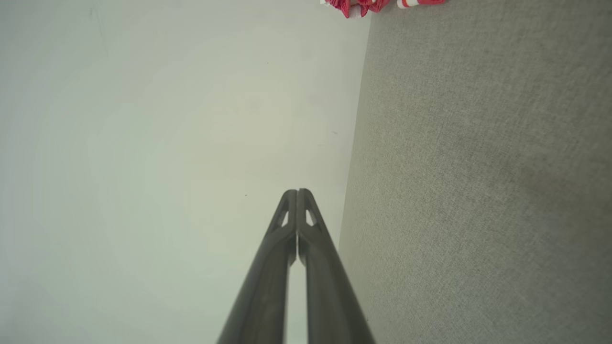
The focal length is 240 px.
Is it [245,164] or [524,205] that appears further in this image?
[245,164]

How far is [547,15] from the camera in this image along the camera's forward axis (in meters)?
0.112

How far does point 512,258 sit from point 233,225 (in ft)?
2.044

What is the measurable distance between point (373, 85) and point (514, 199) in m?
0.284

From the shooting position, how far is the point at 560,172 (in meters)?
0.110

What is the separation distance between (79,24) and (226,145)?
371mm

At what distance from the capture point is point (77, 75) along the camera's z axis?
470 mm

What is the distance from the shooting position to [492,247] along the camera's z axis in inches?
5.79

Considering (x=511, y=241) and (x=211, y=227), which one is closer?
(x=511, y=241)

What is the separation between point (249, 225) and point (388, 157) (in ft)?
1.590

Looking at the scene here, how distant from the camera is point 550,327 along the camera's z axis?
0.113 meters

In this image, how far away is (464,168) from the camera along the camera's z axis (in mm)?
169

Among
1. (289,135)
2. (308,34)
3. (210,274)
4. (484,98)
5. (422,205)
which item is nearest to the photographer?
(484,98)

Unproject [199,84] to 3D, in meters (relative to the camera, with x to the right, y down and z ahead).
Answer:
(-0.239, -0.237, 0.522)

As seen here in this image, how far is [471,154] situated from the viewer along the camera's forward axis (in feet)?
0.537

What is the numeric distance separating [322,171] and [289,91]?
0.216 metres

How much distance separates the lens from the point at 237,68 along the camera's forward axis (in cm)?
51.0

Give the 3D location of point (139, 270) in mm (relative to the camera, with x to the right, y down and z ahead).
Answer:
(-482, 234, 668)

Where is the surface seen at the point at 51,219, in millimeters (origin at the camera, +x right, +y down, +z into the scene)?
(-671, 78, 589)

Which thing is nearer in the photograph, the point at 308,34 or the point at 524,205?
the point at 524,205

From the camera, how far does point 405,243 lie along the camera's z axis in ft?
0.813

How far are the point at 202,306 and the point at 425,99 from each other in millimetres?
819

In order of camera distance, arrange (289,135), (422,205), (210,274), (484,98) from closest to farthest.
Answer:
1. (484,98)
2. (422,205)
3. (289,135)
4. (210,274)
